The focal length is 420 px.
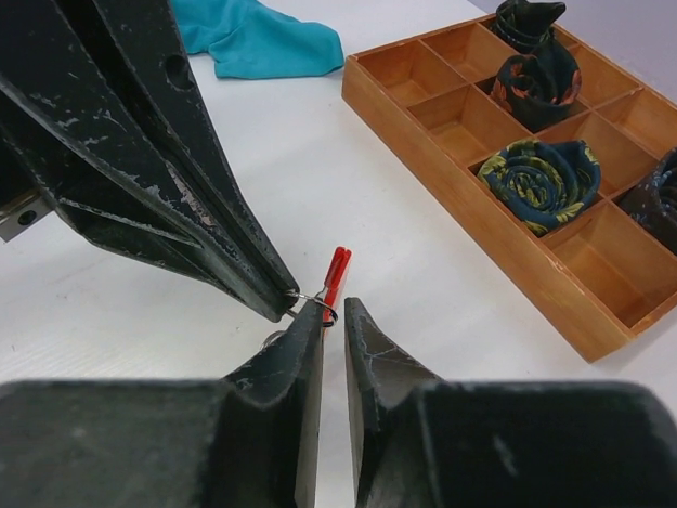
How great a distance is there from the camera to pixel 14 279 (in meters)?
0.308

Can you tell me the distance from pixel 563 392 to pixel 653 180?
1.220ft

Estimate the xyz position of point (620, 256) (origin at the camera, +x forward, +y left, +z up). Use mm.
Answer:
(348, -235, -2)

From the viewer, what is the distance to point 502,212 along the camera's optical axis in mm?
322

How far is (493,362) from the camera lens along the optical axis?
1.002ft

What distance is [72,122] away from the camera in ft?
0.313

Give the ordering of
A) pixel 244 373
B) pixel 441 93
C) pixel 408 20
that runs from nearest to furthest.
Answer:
pixel 244 373
pixel 441 93
pixel 408 20

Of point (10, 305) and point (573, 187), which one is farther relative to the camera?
point (573, 187)

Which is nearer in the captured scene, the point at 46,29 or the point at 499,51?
the point at 46,29

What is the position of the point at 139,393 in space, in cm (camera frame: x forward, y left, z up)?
(3.3, 1.6, -1.1)

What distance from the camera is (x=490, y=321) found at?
12.73 inches

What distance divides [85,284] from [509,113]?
38.5 cm

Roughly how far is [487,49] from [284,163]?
10.74 inches

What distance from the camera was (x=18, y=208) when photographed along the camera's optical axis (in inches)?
5.38

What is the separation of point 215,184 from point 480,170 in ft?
0.910

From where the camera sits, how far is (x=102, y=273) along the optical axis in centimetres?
31.7

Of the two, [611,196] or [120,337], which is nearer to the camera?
[120,337]

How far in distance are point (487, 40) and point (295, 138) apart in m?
0.248

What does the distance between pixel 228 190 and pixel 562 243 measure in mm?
328

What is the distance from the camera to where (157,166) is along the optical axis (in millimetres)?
111

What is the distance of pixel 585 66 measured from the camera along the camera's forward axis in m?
0.465

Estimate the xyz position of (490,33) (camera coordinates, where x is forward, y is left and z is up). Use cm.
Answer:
(46.2, -16.7, 24.3)

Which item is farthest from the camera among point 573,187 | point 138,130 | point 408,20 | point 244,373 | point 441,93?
point 408,20
